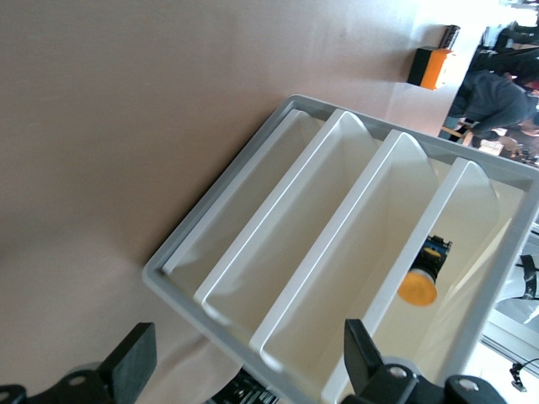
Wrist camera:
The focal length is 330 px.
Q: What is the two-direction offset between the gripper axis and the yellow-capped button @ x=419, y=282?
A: It's 0.148 metres right and 0.022 metres down.
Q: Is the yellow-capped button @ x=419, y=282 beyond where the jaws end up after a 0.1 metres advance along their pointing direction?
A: Yes.
